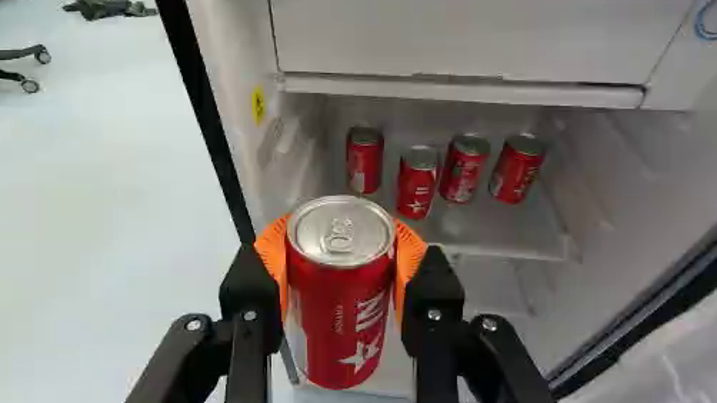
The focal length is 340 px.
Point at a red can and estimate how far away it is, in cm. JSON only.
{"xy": [342, 233], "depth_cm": 16.0}
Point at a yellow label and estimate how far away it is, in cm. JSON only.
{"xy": [256, 100], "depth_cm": 30.2}
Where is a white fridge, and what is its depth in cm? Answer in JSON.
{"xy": [596, 17], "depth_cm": 26.4}
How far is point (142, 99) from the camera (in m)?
1.612
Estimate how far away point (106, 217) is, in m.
1.056
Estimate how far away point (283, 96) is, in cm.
37.7
